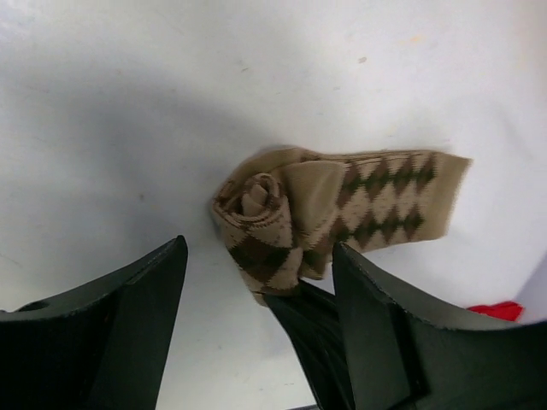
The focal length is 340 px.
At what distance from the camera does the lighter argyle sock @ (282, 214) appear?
16.9 cm.
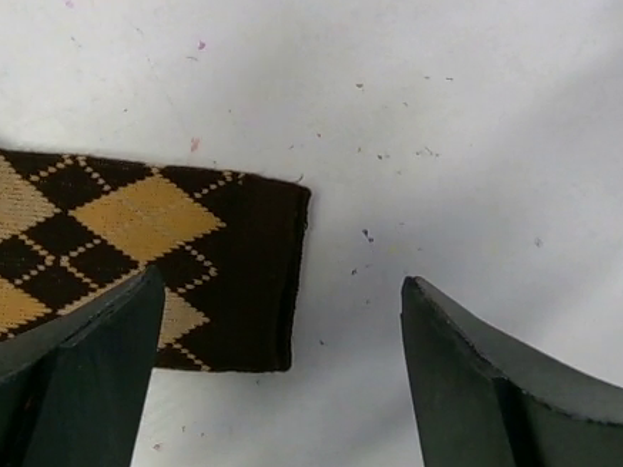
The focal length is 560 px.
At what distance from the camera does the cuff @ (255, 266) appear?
21.5 cm.
